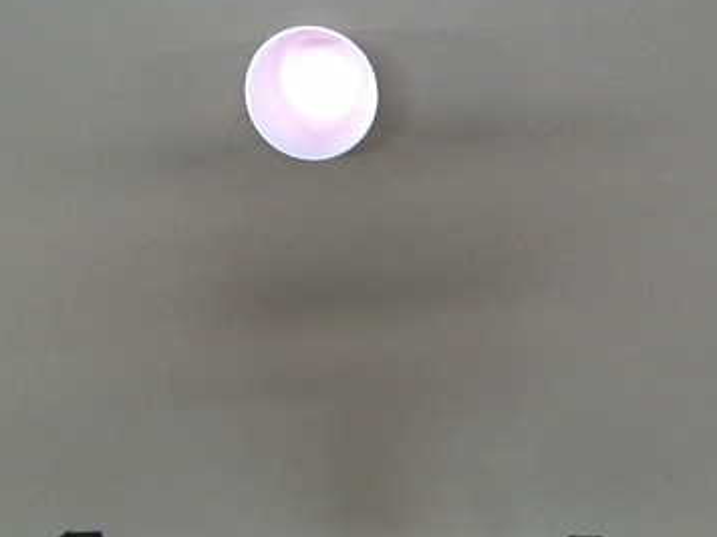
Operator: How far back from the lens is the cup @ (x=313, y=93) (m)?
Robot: The camera is 0.501 metres from the cup @ (x=313, y=93).
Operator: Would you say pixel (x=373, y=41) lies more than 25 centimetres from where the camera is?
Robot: yes
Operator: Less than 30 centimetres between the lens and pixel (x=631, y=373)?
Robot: no
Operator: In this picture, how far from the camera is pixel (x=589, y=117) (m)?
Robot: Approximately 0.530 metres.
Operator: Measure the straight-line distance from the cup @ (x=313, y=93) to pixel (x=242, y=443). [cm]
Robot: ~29.7 centimetres
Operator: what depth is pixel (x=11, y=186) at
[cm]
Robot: Approximately 55.8 centimetres.
